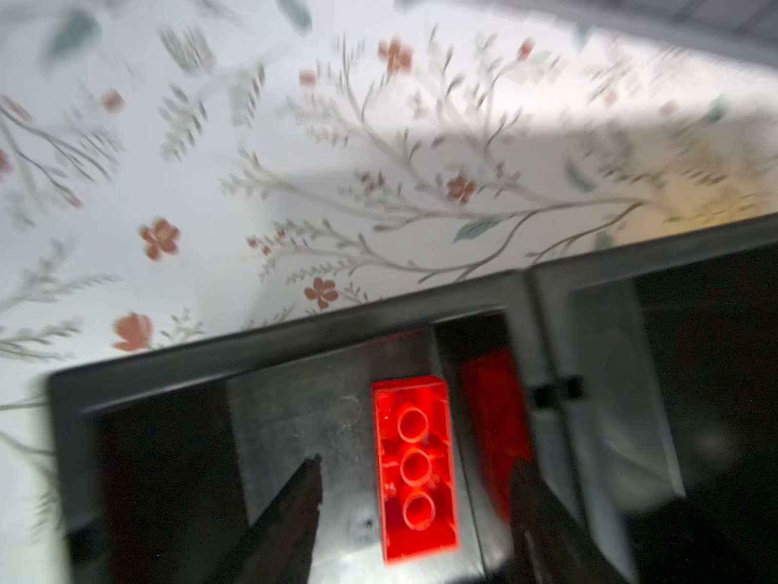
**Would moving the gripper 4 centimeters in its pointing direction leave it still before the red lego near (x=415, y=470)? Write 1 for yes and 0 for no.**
0

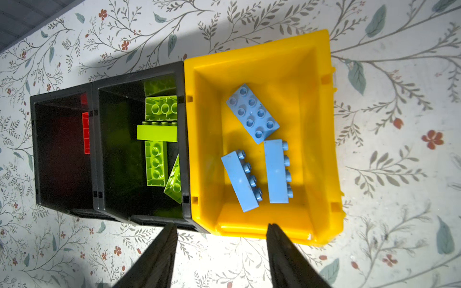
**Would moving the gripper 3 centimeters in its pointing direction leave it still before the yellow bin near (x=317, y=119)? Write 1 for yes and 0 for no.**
1

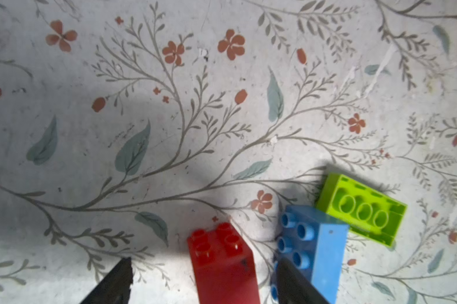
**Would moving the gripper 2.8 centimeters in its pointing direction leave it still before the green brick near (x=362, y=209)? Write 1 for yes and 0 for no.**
1

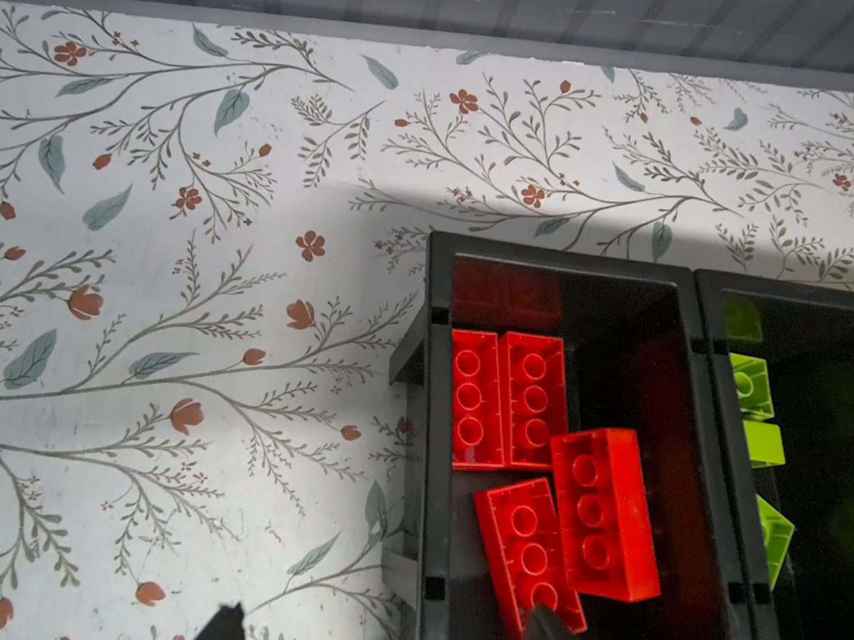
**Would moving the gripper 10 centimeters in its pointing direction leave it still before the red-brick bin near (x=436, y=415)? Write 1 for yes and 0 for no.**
0

